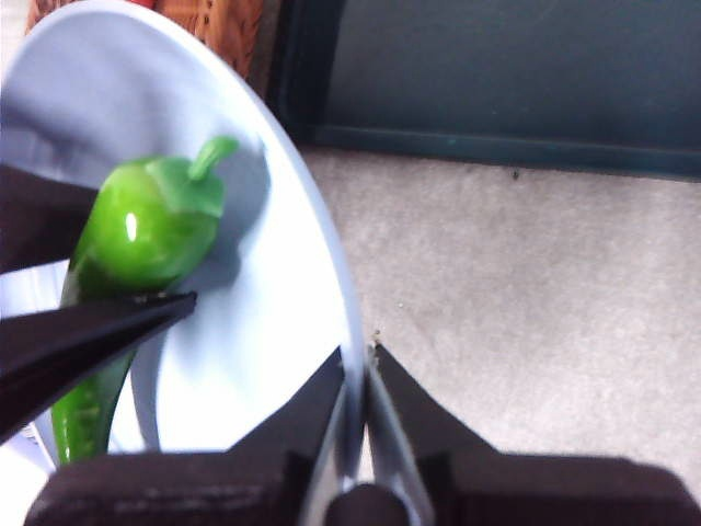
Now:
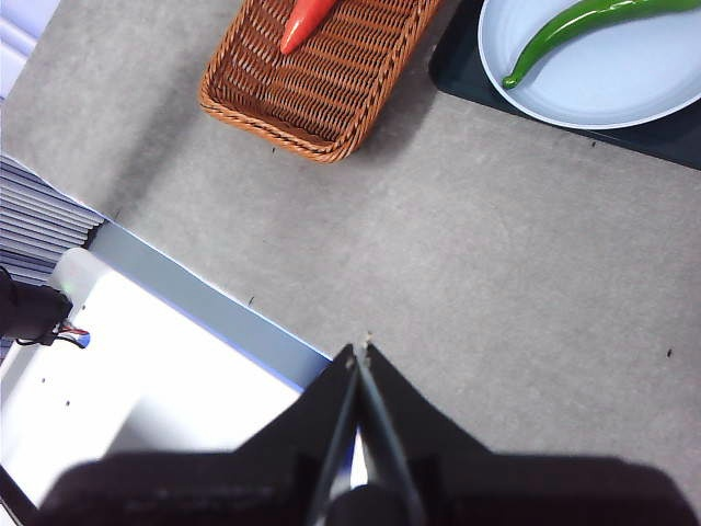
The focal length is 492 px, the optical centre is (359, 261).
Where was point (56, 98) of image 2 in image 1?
out of view
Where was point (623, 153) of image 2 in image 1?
[565, 182]
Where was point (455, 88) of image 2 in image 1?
[305, 137]
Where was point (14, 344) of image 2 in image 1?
out of view
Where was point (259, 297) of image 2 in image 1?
hidden
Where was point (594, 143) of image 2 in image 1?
[515, 174]
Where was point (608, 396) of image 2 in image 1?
out of view
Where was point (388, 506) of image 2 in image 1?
on the gripper
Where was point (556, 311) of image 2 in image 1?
hidden
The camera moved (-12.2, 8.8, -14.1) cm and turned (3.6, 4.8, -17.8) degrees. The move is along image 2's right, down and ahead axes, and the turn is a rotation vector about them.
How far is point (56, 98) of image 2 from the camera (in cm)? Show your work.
In image 1: out of view, so can't triangulate
Depth ~ 67.4 cm
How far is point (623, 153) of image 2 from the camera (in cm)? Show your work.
In image 1: (565, 182)
Lens distortion: small
Corrected for the turn = (565, 182) rotated by (-3.6, -4.8, 17.8) degrees = (527, 273)
Shift in y = 273 - 153 = 120 px
Pixels from centre = 273 - 261 = 12 px
Depth = (focal length * move down - pixels from centre * move ahead) / shift = (492 * 8.8 - 12 * (-14.1)) / 120 = (4329.6 - (-169.2)) / 120 = 4498.8 / 120 = 37.5 cm
